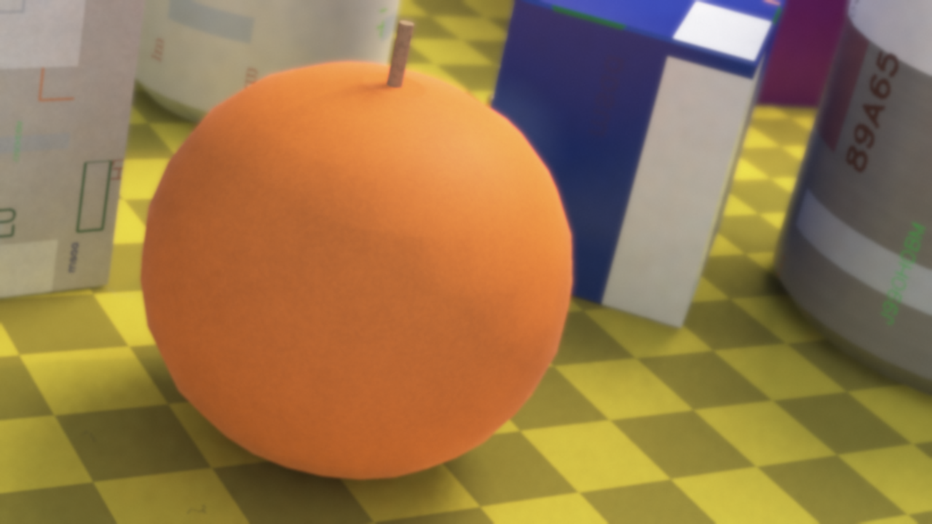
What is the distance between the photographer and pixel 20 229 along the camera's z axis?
0.307m

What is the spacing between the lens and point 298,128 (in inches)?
10.01

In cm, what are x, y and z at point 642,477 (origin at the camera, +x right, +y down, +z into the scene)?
(3.1, 3.8, 30.2)

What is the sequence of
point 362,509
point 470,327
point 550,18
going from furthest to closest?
point 550,18, point 362,509, point 470,327

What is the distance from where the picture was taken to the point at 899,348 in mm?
349

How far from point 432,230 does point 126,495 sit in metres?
0.064

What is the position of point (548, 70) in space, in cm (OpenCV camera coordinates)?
(1.6, -3.8, 34.5)

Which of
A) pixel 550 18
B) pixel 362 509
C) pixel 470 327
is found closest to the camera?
pixel 470 327

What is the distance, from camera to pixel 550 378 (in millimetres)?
328

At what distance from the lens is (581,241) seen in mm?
357

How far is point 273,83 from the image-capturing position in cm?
26.8

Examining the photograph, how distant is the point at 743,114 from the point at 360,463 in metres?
0.123

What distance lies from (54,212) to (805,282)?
157 mm

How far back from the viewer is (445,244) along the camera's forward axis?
0.816 feet

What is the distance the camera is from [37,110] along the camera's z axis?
0.298 metres

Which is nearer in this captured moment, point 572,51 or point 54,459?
point 54,459

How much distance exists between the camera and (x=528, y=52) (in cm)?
34.5

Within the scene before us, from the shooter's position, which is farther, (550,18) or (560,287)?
(550,18)

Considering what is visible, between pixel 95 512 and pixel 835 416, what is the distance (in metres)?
0.150

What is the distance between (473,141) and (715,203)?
99 mm

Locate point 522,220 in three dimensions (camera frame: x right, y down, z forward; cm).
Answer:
(0.8, -0.6, 25.8)

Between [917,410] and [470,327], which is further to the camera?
[917,410]

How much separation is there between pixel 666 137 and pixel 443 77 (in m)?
0.139
